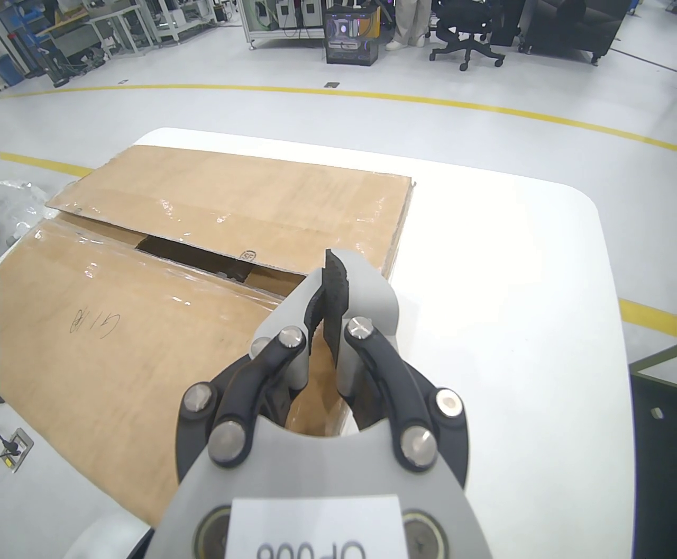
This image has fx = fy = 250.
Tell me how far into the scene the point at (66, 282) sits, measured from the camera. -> Along the camera's viewing axis, the point at (66, 282) is 18.3 centimeters out.
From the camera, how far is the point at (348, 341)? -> The scene depth at the point at (348, 341) is 8.2 centimeters.
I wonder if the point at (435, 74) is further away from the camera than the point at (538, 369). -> Yes.
